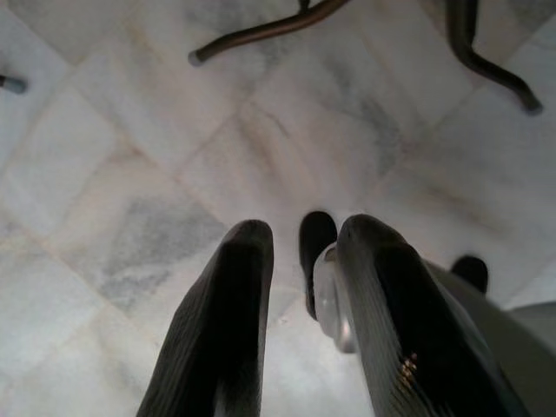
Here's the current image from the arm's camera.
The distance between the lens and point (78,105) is 66.6 centimetres.
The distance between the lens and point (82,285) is 65.9 centimetres.
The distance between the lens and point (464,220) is 64.9 centimetres.
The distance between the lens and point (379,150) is 65.2 centimetres.
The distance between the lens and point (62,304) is 66.0 centimetres.
